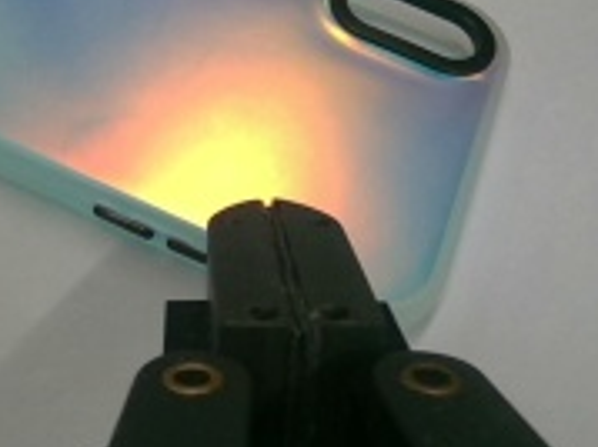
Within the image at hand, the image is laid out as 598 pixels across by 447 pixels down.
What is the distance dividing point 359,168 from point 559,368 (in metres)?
0.045

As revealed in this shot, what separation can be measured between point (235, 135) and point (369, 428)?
0.203 feet

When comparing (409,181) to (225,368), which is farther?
(409,181)

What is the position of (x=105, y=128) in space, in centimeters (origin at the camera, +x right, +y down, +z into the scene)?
(-3.4, -1.7, 12.4)

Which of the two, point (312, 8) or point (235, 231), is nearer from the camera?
point (235, 231)

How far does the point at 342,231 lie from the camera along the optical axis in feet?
0.312

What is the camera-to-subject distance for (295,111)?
12.5 centimetres

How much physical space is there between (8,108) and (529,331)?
96 millimetres

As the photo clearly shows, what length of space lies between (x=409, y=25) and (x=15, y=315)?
0.098 metres

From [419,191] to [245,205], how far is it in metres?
0.032

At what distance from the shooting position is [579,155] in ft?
0.481

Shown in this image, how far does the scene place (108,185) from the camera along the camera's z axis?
0.388 ft

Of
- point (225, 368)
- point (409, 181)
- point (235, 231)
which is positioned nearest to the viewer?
point (225, 368)

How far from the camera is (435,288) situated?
114 mm

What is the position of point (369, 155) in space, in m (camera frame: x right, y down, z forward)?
(0.011, -0.011, 0.118)

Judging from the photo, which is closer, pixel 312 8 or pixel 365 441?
pixel 365 441

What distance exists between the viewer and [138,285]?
11.1 centimetres

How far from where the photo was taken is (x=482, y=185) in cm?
13.8

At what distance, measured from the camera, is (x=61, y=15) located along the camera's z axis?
13.5 centimetres

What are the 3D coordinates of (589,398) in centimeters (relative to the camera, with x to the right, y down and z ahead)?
(4.5, 2.7, 12.0)

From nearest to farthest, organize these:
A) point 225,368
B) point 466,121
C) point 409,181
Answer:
point 225,368, point 409,181, point 466,121

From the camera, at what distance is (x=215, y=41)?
0.457ft
